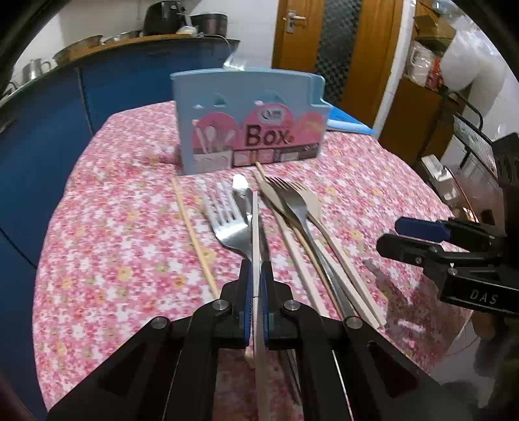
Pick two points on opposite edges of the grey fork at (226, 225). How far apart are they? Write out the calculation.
True span ≈ 2.7 cm
Edges: (214, 232), (242, 217)
Apparent span = sqrt((242 - 214)^2 + (232 - 217)^2) = 32 px
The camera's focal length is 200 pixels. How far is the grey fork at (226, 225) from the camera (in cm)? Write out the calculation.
Distance from the camera = focal length * true span / apparent span = 200 * 2.7 / 32 = 16.9 cm
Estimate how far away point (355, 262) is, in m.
0.154
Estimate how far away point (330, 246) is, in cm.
16.4
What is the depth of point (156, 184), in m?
0.197
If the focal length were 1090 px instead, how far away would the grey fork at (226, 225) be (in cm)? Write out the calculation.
Distance from the camera = focal length * true span / apparent span = 1090 * 2.7 / 32 = 92.0 cm
